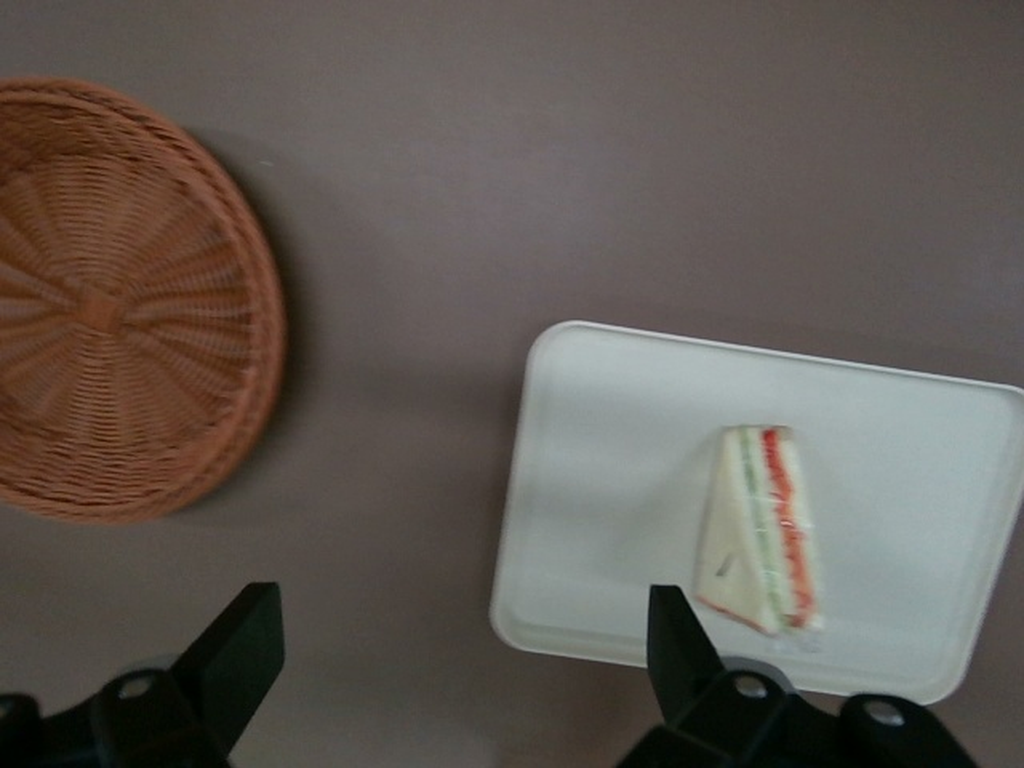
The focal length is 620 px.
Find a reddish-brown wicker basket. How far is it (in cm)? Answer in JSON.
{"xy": [114, 306], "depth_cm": 44.4}
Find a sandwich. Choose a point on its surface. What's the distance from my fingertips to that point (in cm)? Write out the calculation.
Where the fingertips would meet: pixel (470, 591), depth ≈ 16.3 cm
Sandwich: pixel (767, 528), depth ≈ 41.3 cm
Ahead = object depth − fingertip depth = 41.3 − 16.3 = 25.0 cm
Right of the fingertips ≈ 18.0 cm
Down from the fingertips ≈ 3.9 cm
Total distance = √(ahead² + right² + down²) = √(25.0² + 18.0² + 3.9²) = 31.1 cm
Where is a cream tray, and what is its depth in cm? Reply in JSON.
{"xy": [608, 479], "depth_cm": 47.2}
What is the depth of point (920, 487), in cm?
46.7
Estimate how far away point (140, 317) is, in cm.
44.5
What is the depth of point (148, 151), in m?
0.41
